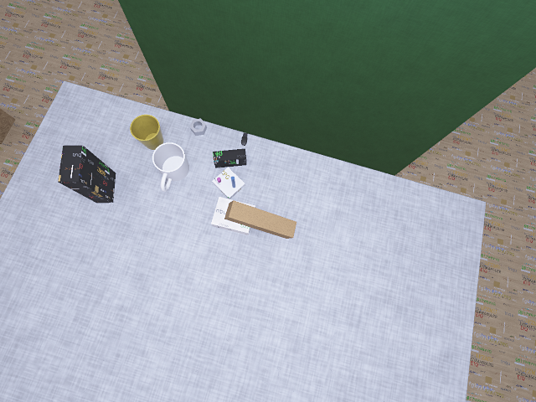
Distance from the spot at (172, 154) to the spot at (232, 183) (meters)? 0.189
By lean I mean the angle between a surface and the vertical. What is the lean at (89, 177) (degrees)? 0
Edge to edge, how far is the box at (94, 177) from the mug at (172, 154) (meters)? 0.115
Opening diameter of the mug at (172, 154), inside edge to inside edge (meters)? 0.071
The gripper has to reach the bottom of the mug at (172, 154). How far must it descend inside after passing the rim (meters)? 0.072
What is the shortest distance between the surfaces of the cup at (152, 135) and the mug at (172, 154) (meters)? 0.025
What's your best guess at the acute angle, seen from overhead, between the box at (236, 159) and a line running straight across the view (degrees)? 7
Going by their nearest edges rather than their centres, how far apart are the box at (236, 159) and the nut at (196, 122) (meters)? 0.077
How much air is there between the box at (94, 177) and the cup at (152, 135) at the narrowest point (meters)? 0.093
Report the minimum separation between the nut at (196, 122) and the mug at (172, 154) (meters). 0.070
